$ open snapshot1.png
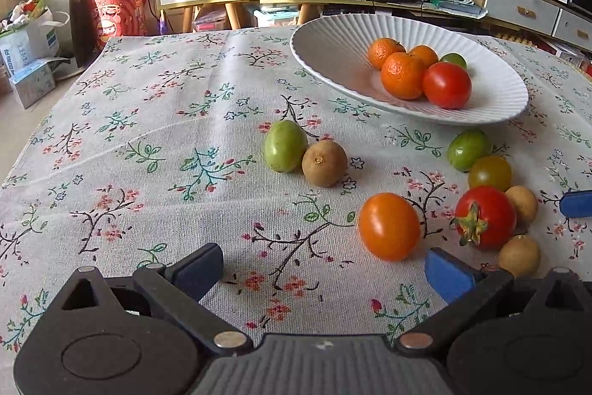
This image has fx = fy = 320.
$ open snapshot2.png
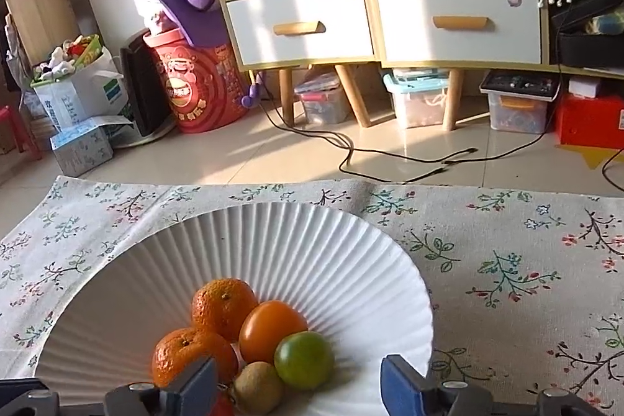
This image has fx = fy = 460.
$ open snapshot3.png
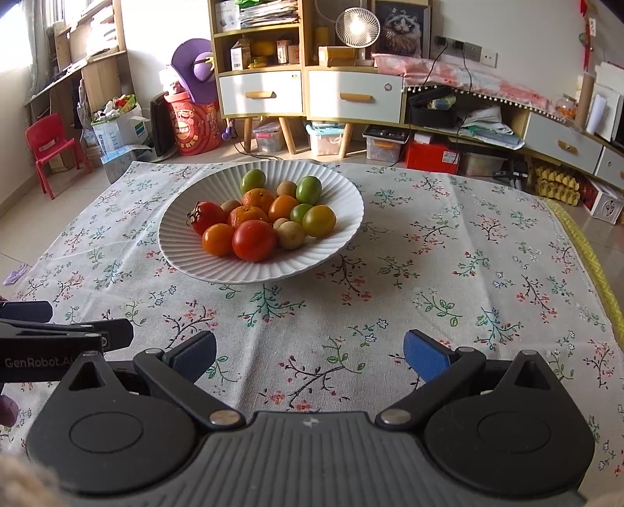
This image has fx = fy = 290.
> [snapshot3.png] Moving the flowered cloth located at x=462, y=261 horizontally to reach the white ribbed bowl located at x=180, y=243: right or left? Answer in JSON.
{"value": "left"}
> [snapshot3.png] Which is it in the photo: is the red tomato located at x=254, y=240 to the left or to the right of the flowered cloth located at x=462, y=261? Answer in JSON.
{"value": "left"}
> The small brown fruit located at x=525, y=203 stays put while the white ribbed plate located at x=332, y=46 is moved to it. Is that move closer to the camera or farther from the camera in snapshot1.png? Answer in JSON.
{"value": "closer"}
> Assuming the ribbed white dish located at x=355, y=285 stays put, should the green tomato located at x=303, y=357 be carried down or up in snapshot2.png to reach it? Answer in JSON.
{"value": "up"}
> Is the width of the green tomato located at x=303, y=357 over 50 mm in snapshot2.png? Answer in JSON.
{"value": false}
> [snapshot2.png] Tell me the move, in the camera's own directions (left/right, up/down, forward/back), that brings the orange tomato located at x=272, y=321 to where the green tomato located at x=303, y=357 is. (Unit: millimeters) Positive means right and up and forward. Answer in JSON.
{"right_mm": 15, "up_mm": -13, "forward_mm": -22}
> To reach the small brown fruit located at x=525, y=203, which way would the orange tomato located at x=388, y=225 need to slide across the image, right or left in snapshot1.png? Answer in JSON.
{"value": "right"}
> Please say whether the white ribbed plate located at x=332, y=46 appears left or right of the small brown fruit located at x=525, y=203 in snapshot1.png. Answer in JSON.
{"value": "left"}
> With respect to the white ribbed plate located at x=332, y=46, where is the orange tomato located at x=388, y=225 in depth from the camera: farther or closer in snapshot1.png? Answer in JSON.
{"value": "closer"}
